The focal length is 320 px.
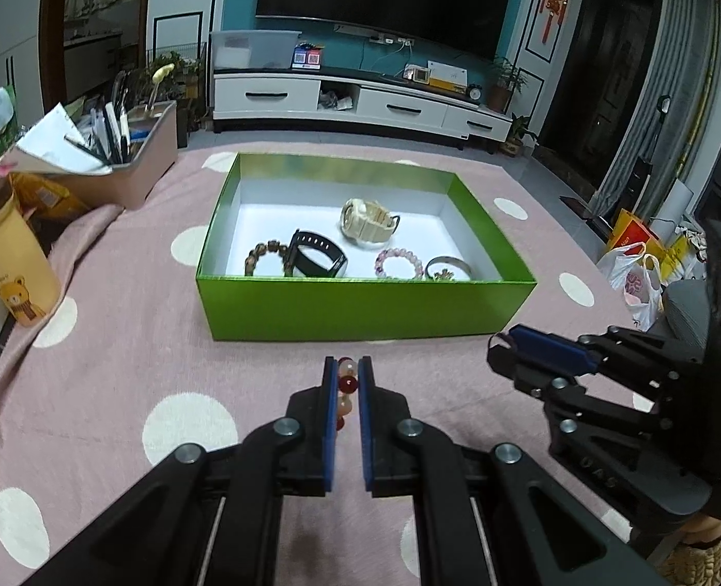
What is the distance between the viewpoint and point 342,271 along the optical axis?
306mm

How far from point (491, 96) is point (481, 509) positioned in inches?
104.03

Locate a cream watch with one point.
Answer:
(367, 221)

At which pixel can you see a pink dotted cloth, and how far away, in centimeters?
(113,345), 20.8 centimeters

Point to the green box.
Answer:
(367,309)

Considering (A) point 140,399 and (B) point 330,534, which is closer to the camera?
(B) point 330,534

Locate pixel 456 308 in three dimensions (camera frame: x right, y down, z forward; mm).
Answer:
(79, 13, 255)

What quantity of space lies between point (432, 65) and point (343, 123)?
0.825 meters

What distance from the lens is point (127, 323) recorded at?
0.740ft

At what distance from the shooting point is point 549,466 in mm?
209

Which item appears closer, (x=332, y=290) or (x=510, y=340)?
(x=510, y=340)

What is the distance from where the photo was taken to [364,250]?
351 mm

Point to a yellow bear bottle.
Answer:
[10,262]

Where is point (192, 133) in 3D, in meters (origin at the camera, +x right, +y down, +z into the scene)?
(-0.991, -0.948, 1.524)

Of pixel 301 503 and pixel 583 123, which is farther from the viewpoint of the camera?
pixel 583 123

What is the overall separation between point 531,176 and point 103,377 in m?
2.623

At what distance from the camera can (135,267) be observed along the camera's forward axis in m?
0.269

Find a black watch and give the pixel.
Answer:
(315, 260)

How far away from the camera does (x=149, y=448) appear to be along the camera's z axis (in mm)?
166

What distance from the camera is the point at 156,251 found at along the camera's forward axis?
290 millimetres

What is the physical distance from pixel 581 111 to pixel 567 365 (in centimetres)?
327.7

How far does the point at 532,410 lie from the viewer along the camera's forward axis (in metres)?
0.249
